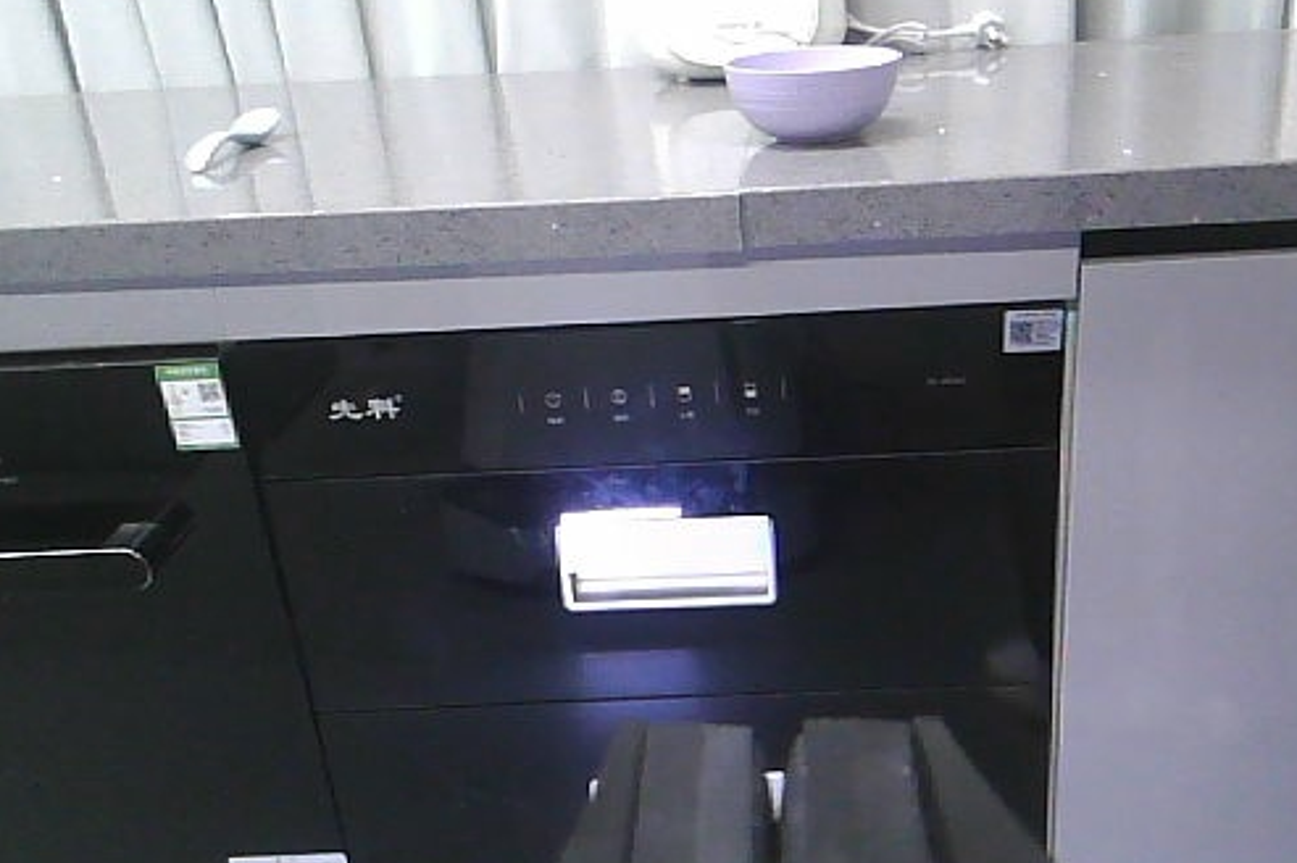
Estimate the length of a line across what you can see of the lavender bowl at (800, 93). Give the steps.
Physical span ≈ 11.7 cm
Edges: (730, 93), (890, 93)
Span in pixels = 890 - 730 = 160 px
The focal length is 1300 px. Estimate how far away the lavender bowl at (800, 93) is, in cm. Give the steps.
Depth = focal length · physical span / span in pixels = 1300 · 11.7 / 160 = 95.1 cm
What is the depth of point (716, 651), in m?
1.014
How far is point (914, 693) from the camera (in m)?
1.029
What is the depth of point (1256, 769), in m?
1.050
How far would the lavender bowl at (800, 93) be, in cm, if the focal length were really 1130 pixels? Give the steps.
Depth = focal length · physical span / span in pixels = 1130 · 11.7 / 160 = 82.6 cm
